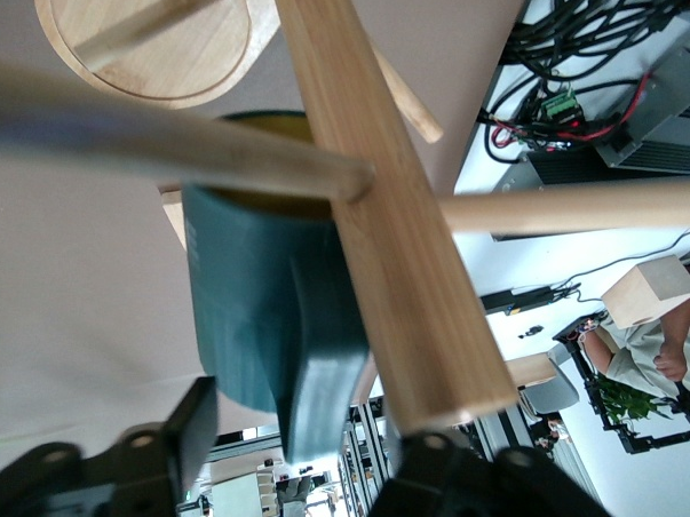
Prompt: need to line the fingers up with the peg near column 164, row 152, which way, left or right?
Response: left

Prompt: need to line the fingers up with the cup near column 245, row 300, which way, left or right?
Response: left

